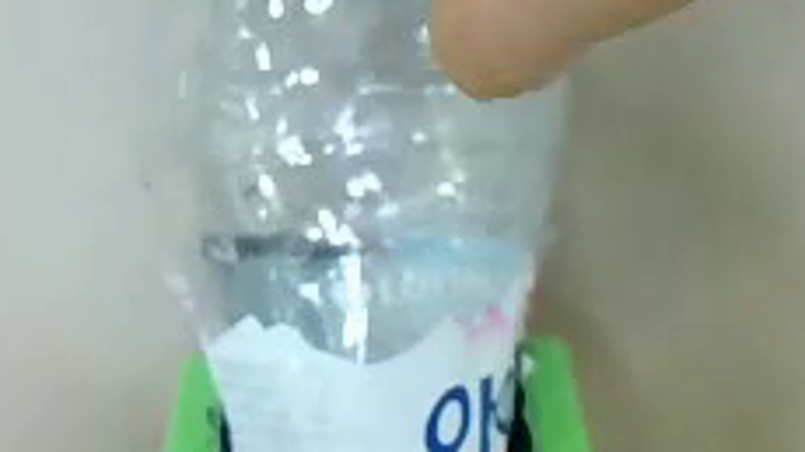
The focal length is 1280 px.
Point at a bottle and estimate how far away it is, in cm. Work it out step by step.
Location: (358, 208)
Opposite edges: (178, 267), (531, 281)
Size in pixels = sqrt((531 - 178)^2 + (281 - 267)^2) = 353 px
Real size ≈ 3.5 cm
Depth = focal length * real size / size in pixels = 1280 * 3.5 / 353 = 12.7 cm
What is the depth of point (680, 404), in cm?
17.5
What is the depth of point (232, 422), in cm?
12.8
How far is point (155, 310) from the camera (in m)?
0.176
